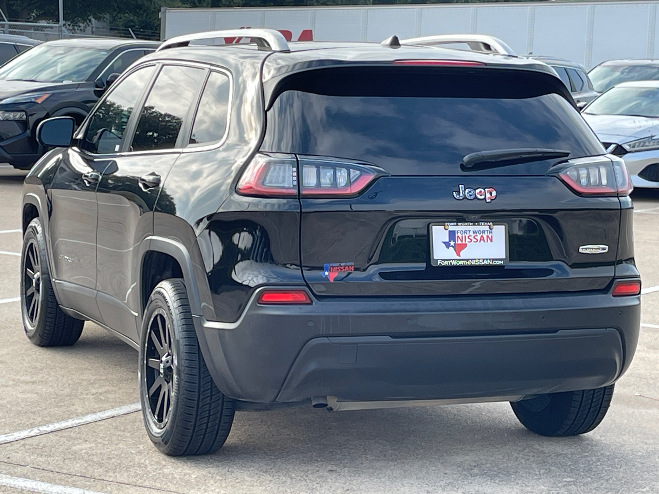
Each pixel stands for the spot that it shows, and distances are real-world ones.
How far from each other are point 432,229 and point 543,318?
0.53 metres

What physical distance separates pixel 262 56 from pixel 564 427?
6.77 feet

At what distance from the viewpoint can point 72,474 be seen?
4.17 metres

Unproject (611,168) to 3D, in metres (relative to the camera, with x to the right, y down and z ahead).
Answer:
(1.11, -0.31, 4.32)

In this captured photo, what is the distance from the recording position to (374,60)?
4168 millimetres

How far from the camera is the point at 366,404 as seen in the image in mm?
4109

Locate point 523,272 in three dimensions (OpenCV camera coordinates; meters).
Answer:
(0.72, 0.10, 4.08)

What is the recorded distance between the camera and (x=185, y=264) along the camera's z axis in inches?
166

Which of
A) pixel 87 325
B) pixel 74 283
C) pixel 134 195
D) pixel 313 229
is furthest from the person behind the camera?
pixel 87 325

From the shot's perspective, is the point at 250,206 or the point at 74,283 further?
the point at 74,283

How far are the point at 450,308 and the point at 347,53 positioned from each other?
1.09 meters

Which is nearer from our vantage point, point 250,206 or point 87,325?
point 250,206

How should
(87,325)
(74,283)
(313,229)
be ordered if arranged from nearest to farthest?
(313,229) → (74,283) → (87,325)

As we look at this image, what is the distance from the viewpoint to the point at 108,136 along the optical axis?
18.1 ft

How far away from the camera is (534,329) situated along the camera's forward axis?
4.06m

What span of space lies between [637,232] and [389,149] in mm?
9035

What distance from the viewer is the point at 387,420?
510 centimetres

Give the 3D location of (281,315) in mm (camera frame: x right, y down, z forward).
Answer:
(-170, 240, 3855)

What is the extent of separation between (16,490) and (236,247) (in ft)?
3.91

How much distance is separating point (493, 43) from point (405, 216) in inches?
65.4

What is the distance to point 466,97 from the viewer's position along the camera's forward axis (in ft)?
14.0

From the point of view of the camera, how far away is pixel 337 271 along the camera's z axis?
390cm
